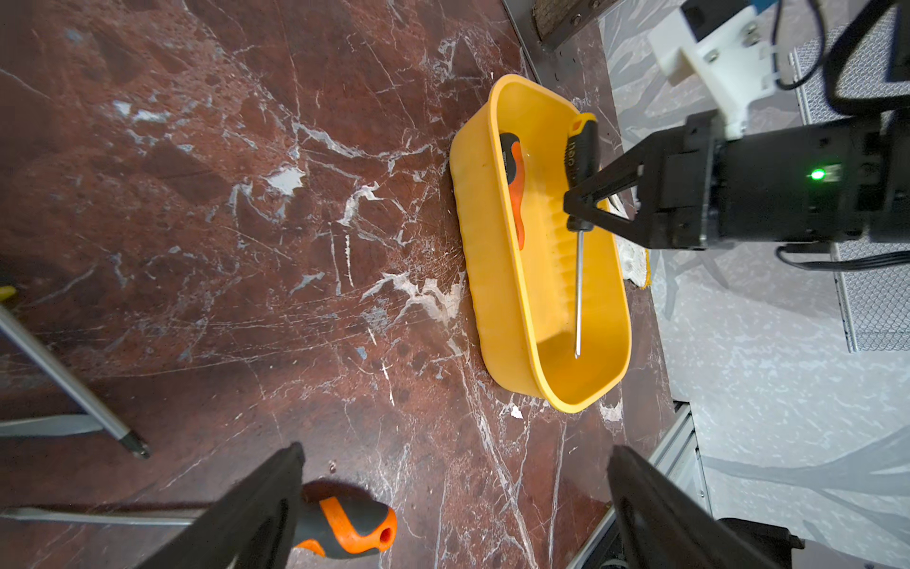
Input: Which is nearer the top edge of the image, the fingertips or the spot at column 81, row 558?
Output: The fingertips.
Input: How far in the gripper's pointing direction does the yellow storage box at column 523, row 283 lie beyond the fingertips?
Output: About 127 mm.
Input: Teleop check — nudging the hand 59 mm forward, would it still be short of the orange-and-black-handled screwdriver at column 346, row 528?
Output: No.
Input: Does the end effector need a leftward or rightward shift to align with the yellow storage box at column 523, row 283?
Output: Right.
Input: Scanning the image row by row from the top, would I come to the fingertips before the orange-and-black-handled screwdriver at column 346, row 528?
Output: Yes.
